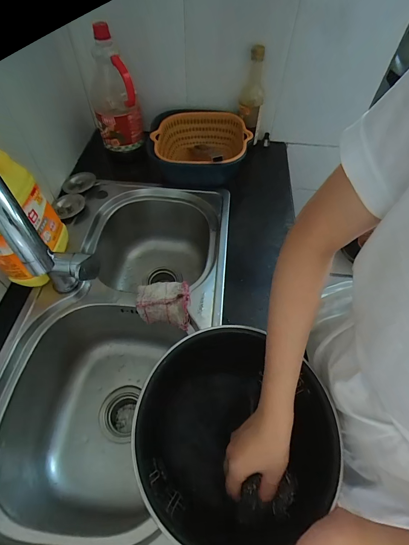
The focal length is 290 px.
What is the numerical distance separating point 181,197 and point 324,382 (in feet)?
1.715

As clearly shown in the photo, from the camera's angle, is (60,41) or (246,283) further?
(60,41)

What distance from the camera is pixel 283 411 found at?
33.9cm

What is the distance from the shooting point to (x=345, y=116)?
41.71 inches

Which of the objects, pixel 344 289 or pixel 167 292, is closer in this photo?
pixel 344 289

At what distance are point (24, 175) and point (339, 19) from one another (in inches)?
35.85

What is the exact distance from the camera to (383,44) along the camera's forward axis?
3.205 ft

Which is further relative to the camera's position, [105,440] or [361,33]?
[361,33]

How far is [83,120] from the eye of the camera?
0.796m

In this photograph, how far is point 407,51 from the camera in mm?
986

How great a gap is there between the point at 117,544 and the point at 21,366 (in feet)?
0.997

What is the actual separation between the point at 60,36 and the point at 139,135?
25.2cm

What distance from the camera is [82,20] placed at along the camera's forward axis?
0.542m

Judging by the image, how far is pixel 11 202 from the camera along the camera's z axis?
0.254m

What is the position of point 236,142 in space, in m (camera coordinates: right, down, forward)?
(0.089, -0.368, 0.819)

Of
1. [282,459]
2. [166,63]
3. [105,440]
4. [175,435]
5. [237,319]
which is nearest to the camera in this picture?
[282,459]

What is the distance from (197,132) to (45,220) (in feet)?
1.553

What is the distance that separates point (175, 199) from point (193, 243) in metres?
0.142

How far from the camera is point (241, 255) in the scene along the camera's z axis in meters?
0.632

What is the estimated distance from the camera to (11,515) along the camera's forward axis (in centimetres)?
40.0

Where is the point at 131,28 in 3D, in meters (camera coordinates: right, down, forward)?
(-0.124, -0.416, 0.492)

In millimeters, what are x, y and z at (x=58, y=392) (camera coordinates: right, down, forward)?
(-312, 257, 632)

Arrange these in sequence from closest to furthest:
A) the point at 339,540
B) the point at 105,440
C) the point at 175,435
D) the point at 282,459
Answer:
the point at 339,540 → the point at 282,459 → the point at 175,435 → the point at 105,440
